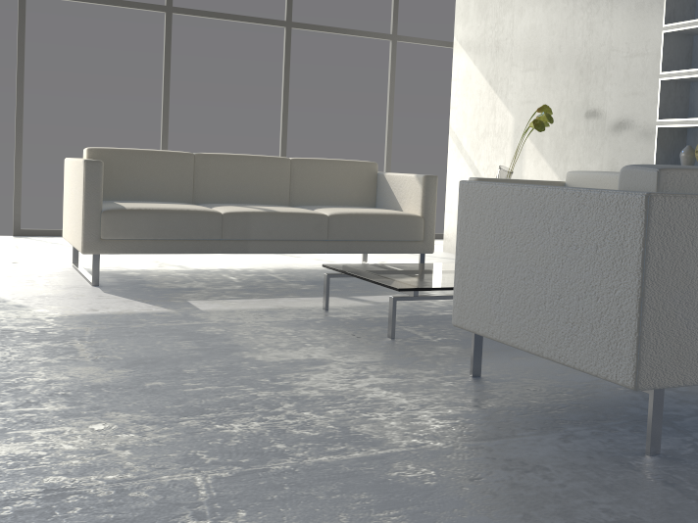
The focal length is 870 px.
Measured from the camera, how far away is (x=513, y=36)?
576 centimetres

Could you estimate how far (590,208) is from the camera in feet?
6.61

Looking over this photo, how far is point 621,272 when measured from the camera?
6.32 feet

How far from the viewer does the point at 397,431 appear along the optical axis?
2071mm

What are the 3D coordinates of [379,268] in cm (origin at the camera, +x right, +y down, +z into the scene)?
(13, 3, 370)

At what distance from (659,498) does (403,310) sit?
2.15 metres

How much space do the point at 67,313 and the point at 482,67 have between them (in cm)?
372

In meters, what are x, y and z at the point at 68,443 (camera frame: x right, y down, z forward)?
(-0.60, 0.39, 1.92)

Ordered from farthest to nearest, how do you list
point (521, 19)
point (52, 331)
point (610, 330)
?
1. point (521, 19)
2. point (52, 331)
3. point (610, 330)

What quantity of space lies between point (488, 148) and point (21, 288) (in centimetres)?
332

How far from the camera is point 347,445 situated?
6.43 ft

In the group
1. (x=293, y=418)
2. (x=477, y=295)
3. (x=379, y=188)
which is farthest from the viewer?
(x=379, y=188)

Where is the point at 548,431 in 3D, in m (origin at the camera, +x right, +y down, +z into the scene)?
(0.49, 0.41, 2.11)

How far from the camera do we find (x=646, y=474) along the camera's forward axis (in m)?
1.83

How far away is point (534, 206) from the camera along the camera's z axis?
222 centimetres

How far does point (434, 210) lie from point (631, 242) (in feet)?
9.72

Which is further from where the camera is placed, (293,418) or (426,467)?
(293,418)

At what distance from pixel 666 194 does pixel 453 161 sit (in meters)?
4.67

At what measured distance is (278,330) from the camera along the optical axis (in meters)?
3.25

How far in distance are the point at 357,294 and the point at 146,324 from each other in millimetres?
1250

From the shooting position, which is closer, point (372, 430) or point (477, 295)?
point (372, 430)

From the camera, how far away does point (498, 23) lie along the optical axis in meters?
5.92

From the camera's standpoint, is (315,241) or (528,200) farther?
(315,241)
